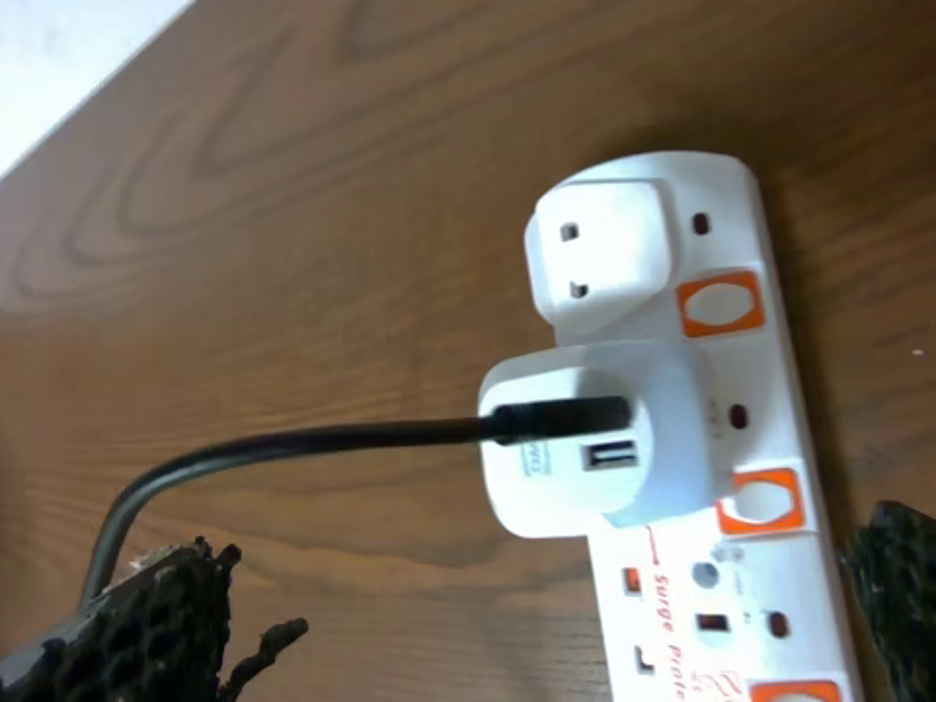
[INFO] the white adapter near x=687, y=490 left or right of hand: Right.
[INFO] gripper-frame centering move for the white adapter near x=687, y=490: Right 4.0 cm; down 2.2 cm.
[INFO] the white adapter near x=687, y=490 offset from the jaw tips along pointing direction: 5.2 cm.
